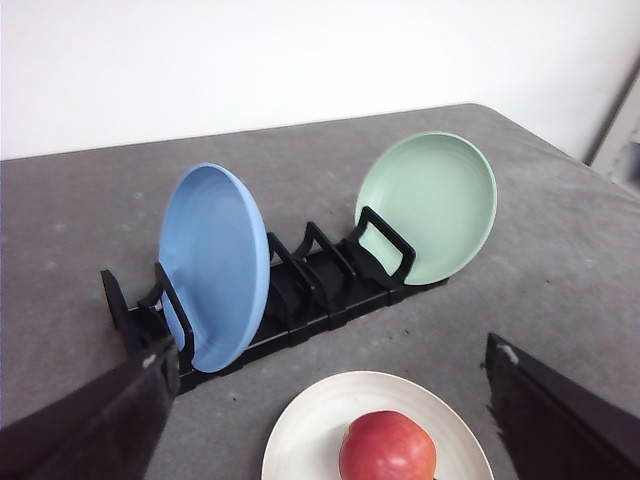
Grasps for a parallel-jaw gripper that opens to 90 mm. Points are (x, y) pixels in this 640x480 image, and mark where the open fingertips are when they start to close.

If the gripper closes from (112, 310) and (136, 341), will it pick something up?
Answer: No

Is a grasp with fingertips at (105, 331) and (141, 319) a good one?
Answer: Yes

